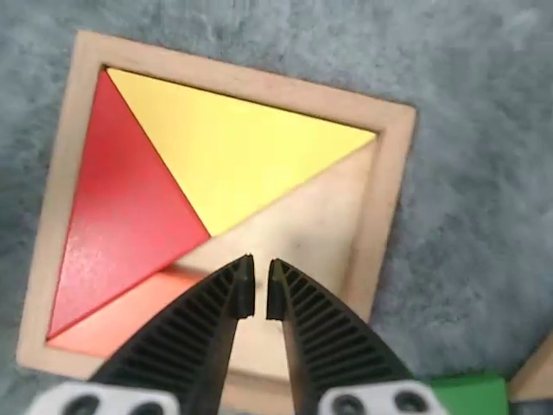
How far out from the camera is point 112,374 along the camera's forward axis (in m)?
0.078

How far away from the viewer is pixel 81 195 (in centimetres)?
14.0

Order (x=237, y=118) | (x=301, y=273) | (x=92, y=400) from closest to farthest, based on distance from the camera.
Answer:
(x=92, y=400), (x=301, y=273), (x=237, y=118)

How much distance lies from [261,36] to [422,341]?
5.25 inches

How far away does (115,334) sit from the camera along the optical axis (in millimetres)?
145

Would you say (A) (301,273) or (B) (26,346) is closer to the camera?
(A) (301,273)

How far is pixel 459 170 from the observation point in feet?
0.500

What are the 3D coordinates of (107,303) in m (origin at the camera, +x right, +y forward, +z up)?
(-0.059, 0.142, -0.036)

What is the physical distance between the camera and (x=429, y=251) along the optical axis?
0.504ft

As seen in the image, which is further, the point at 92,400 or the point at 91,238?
the point at 91,238

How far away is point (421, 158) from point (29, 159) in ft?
0.485

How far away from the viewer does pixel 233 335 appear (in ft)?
0.359

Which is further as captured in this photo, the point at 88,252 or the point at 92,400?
the point at 88,252

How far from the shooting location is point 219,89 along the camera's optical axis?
5.49 inches

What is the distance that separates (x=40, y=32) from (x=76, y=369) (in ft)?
0.406

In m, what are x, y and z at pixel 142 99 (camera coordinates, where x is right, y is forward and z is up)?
(-0.046, 0.139, 0.036)

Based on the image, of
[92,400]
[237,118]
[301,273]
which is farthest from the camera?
[237,118]

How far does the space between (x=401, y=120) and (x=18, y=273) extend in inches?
6.03

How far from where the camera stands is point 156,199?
140 millimetres

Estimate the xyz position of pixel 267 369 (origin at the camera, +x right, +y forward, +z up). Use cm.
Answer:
(-0.2, 14.7, -6.2)

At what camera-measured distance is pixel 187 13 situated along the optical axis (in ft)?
0.483

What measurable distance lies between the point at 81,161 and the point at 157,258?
43 millimetres

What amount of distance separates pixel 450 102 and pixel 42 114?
154 mm
